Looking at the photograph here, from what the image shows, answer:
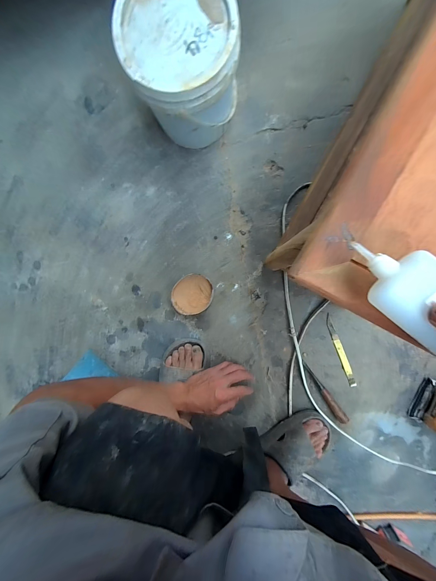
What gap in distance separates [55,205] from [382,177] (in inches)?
25.67

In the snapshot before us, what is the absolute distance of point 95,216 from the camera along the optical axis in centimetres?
55.4

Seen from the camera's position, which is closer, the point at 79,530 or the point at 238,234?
the point at 79,530

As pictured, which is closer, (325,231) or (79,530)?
(79,530)

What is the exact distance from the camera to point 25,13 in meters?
0.544

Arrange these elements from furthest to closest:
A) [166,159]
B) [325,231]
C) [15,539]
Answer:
[166,159] > [325,231] > [15,539]

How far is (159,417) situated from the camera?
17.1cm

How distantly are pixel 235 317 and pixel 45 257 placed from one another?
500 millimetres

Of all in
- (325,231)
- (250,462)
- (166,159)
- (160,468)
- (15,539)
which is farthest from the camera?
(166,159)

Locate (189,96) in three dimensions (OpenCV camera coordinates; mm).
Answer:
(-44, -304, 359)

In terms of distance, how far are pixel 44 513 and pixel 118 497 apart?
39 millimetres

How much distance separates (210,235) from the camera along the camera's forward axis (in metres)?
0.543

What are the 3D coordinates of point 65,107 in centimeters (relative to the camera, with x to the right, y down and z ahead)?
(-35.7, -42.7, 53.3)

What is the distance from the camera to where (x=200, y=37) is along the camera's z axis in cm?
34.7

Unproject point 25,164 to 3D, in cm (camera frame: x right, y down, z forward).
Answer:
(-46.8, -30.6, 55.7)

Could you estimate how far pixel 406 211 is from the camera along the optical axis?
0.201 meters

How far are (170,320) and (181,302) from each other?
0.193ft

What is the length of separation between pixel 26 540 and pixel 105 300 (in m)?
0.507

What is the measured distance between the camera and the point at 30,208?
1.836ft

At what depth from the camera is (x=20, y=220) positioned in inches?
22.12

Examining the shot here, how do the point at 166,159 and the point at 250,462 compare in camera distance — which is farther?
the point at 166,159

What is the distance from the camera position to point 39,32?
1.862 feet

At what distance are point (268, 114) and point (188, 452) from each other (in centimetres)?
64.0
